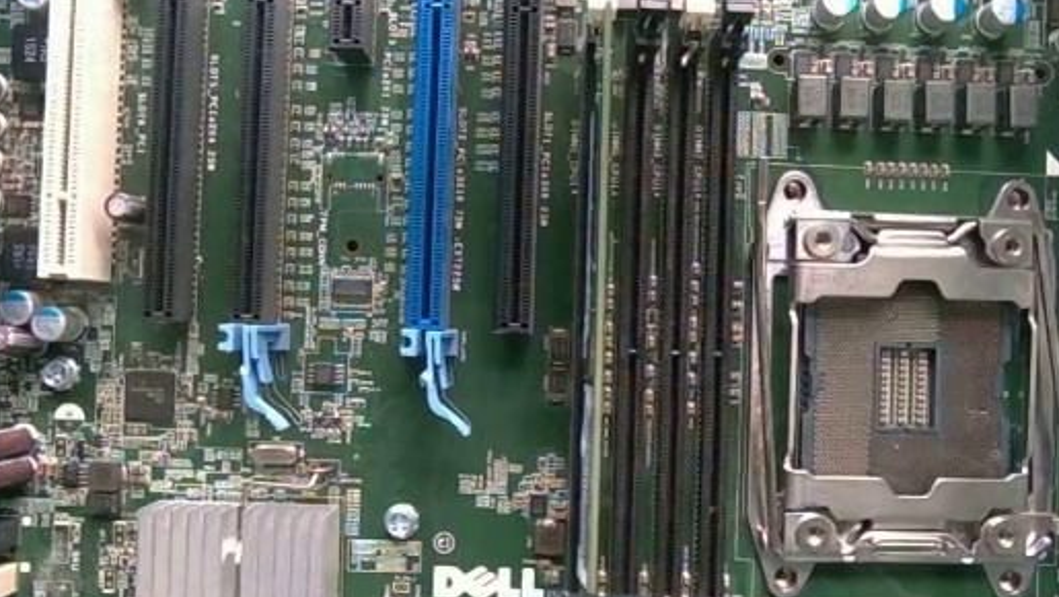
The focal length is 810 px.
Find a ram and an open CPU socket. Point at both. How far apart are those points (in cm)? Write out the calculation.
Ram: at (589, 287), depth ~ 19.3 cm
Open CPU socket: at (909, 373), depth ~ 19.8 cm
Difference across the image ~ 8.1 cm
Depth difference = 19.8 - 19.3 = 0.5 cm
Total distance = sqrt(difference across the image**2 + depth difference**2) = sqrt(8.1**2 + 0.5**2) = 8.1 cm
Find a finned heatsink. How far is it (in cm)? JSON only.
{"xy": [237, 587], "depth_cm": 18.7}
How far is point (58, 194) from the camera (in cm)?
18.0
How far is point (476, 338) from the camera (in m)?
0.197
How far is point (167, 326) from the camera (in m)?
0.195
